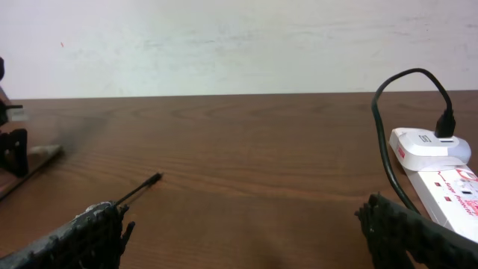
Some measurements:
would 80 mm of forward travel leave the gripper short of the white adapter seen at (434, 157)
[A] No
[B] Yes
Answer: B
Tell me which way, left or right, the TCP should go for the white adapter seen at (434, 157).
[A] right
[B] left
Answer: A
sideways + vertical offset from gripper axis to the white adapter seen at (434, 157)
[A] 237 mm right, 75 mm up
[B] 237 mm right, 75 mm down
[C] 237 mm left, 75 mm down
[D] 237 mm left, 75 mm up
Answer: B
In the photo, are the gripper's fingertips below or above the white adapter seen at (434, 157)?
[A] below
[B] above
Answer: A
